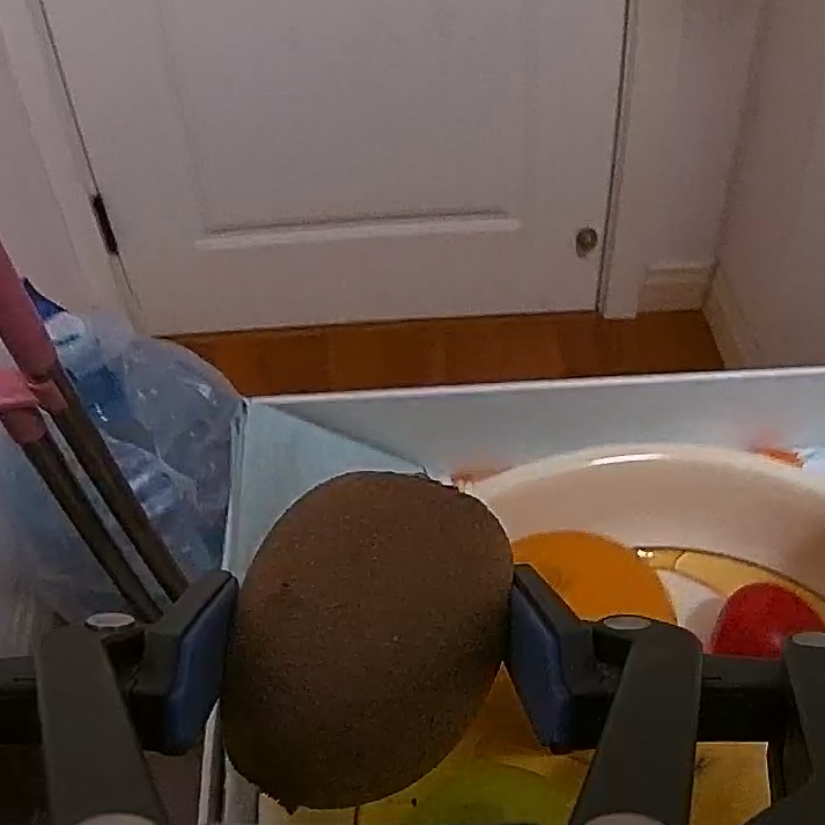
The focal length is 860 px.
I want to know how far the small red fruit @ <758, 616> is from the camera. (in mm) roughly 206 mm
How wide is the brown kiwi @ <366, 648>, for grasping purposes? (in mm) roughly 42 mm
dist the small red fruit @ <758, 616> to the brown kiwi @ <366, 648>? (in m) roughly 0.134 m
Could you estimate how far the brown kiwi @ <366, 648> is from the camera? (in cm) roughly 12.4 cm
